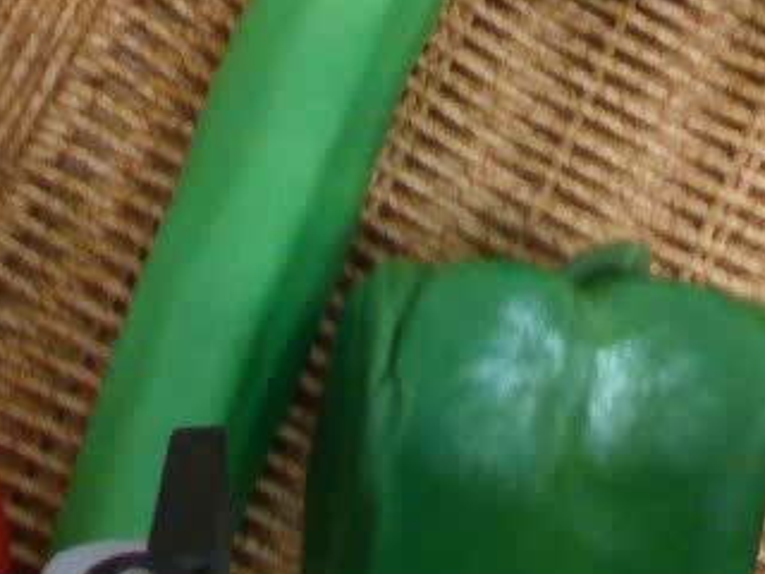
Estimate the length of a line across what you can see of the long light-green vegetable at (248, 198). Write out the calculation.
Real size ≈ 2.8 cm
Edge pixels: (185, 173), (351, 240)
Size in pixels = √((351 - 185)² + (240 - 173)²) = 179 px
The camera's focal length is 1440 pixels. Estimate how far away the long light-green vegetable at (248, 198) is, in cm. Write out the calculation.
Depth = focal length · real size / size in pixels = 1440 · 2.8 / 179 = 22.5 cm
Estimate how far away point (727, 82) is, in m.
0.258
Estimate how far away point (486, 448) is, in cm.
19.5
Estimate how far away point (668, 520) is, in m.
0.196
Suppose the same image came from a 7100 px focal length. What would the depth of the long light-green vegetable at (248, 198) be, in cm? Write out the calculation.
Depth = focal length · real size / size in pixels = 7100 · 2.8 / 179 = 111.1 cm
